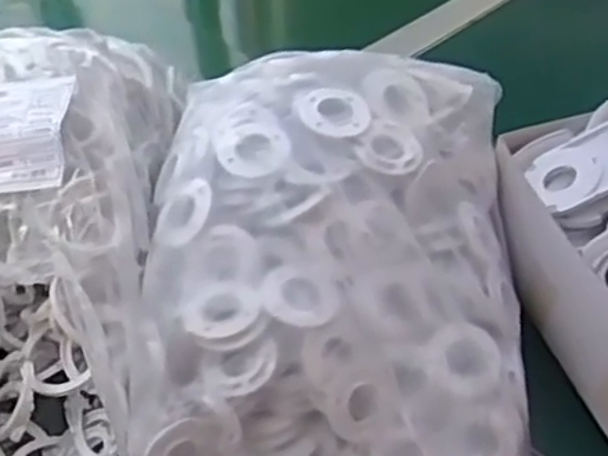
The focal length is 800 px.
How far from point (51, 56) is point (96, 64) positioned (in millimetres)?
29

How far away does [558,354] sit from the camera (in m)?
0.506

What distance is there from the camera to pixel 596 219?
0.497 meters

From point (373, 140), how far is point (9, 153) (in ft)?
0.694

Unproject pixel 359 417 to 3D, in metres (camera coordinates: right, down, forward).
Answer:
(0.031, 0.106, 0.433)

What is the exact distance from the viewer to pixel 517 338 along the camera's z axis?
1.533 feet

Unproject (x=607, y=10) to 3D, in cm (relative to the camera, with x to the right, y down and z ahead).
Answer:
(32.8, -23.1, 87.5)

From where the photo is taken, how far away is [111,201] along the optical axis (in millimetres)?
467

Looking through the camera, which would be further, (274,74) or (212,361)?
(274,74)

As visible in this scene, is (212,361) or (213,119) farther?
(213,119)

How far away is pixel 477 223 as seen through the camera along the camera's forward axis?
0.496 metres

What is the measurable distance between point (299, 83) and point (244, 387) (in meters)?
0.203

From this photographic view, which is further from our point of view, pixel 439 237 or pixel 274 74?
pixel 274 74

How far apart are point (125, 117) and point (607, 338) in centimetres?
33.5

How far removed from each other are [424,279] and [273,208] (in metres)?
0.096

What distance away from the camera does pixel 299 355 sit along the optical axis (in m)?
0.435

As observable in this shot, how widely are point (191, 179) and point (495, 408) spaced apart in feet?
0.733

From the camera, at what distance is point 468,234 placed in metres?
0.483

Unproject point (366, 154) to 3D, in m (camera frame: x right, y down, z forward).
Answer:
(0.039, -0.043, 0.489)

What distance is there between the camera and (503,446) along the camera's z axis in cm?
42.0

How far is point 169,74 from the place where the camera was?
24.00 inches
